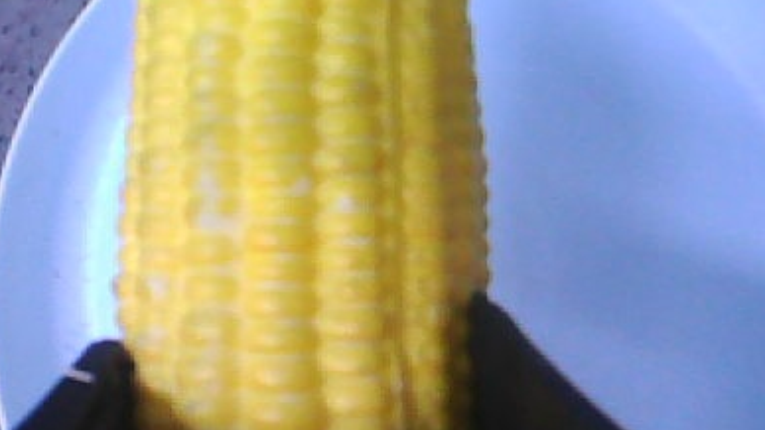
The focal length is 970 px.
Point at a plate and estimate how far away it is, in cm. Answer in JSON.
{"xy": [691, 206], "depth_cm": 19.2}
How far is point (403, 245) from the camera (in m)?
0.106
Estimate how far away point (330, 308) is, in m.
0.100
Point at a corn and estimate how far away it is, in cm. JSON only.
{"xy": [300, 129], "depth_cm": 10.5}
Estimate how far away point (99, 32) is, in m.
0.227
